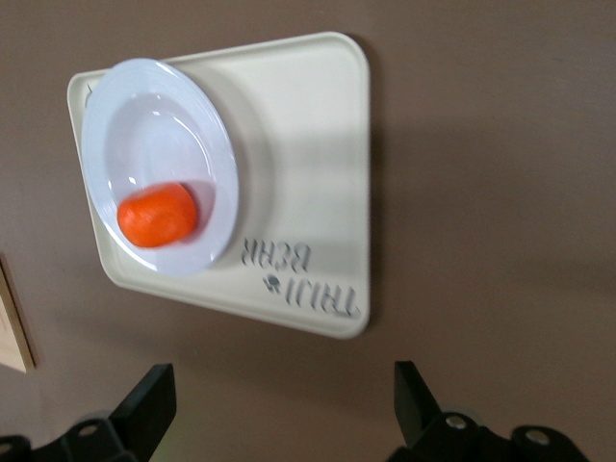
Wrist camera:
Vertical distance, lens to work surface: 12.0 inches.
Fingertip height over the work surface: 7.3 inches.
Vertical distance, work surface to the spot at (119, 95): 0.9 inches.
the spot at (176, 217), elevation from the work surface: 1.9 inches.
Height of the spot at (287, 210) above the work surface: 0.0 inches.
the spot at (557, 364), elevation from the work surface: 0.0 inches.
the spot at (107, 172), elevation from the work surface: 0.8 inches.
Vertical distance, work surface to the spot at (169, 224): 2.2 inches.
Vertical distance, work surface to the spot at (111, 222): 0.7 inches.
